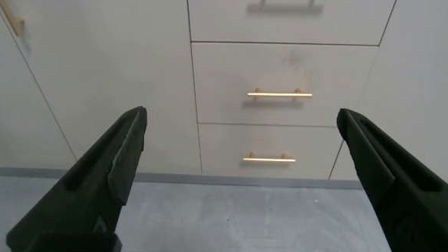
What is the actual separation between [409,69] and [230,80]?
1.386 ft

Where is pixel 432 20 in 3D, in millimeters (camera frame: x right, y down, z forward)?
(435, -220, 514)

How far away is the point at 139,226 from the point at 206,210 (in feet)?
0.664

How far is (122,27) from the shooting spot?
536mm

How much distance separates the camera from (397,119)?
682mm

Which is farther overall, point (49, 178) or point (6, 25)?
point (49, 178)

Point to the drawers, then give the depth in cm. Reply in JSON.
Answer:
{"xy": [289, 68], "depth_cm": 58.7}

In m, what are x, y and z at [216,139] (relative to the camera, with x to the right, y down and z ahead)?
(-0.020, 0.041, 0.744)

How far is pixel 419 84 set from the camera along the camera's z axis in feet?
2.007

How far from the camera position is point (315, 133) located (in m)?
0.717

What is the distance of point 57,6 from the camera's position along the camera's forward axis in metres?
0.514

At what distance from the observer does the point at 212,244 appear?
70.7 centimetres

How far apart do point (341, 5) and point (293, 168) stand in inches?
19.86

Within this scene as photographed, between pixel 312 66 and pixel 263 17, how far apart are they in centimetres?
16.6

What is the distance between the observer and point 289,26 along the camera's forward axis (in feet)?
1.721

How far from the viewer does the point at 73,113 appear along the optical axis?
70.3 cm

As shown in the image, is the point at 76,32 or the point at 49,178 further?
the point at 49,178
